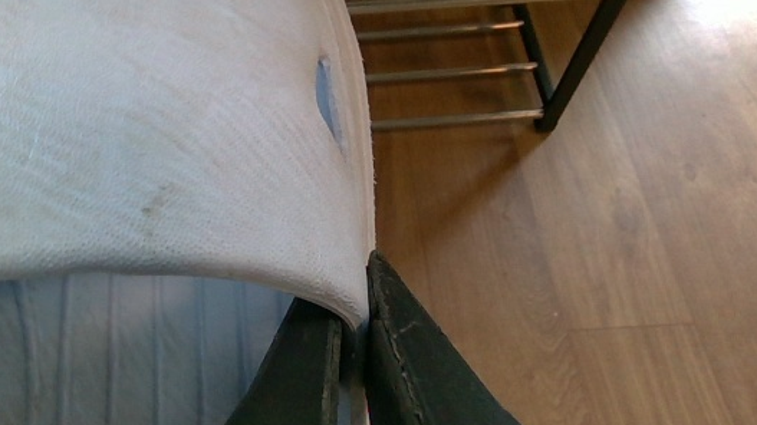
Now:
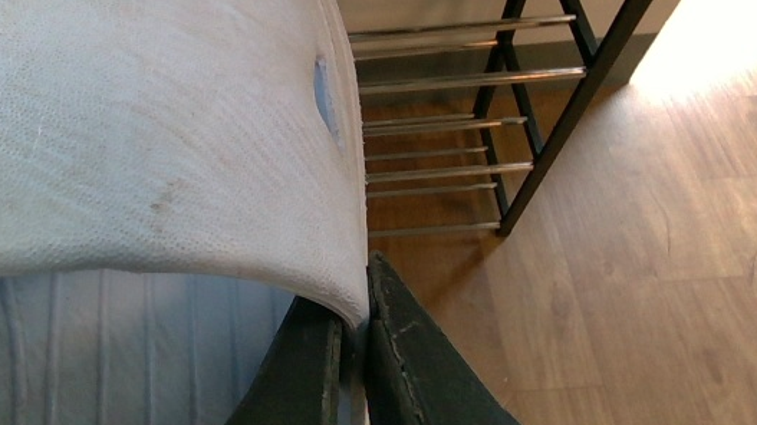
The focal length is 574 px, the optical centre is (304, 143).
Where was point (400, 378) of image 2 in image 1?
on the gripper
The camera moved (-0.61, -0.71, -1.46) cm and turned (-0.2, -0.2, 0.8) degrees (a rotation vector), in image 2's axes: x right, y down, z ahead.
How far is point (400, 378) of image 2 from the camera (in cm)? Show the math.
In image 1: it moves with the camera, so can't triangulate
Depth by eye: about 6.9 cm
